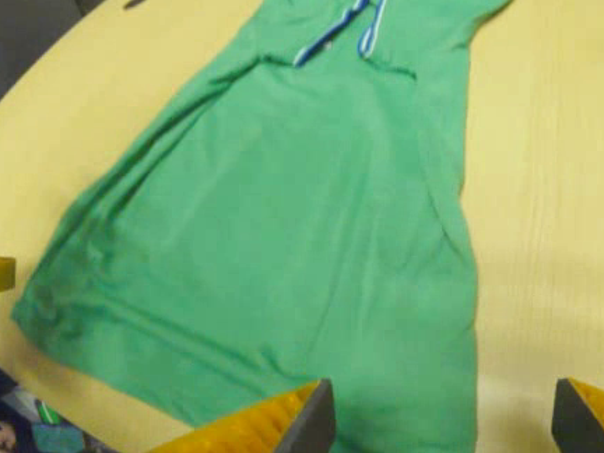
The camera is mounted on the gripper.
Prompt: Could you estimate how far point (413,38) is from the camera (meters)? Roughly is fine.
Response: From the lens, point (413,38) is about 0.39 meters away.

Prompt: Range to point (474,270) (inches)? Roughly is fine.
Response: The camera sees point (474,270) at a depth of 10 inches.

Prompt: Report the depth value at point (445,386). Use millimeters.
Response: Point (445,386) has a depth from the camera of 220 millimeters.

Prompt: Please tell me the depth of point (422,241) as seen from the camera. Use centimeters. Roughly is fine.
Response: The camera sees point (422,241) at a depth of 27 centimeters.

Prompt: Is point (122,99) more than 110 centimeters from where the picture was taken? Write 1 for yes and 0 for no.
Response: 0

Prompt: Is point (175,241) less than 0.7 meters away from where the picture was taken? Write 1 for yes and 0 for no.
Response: 1

